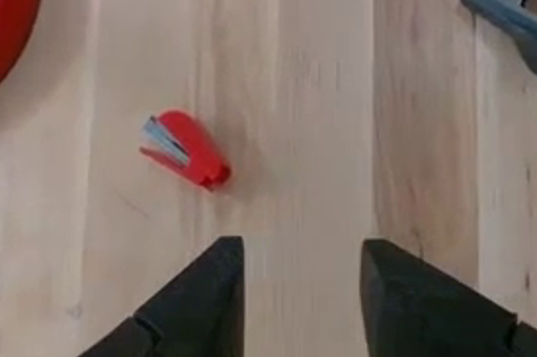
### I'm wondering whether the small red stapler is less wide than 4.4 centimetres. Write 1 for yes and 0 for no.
1

